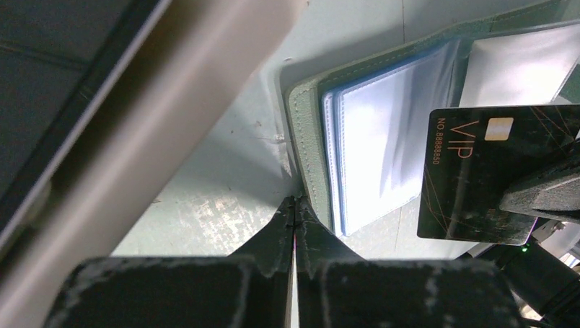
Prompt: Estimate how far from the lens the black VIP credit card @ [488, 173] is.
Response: Roughly 5.4 inches.

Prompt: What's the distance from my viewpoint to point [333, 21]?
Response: Roughly 4.2 inches.

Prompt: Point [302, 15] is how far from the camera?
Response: Roughly 4.0 inches.

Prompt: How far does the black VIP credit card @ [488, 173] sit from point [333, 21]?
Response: Roughly 3.8 inches.

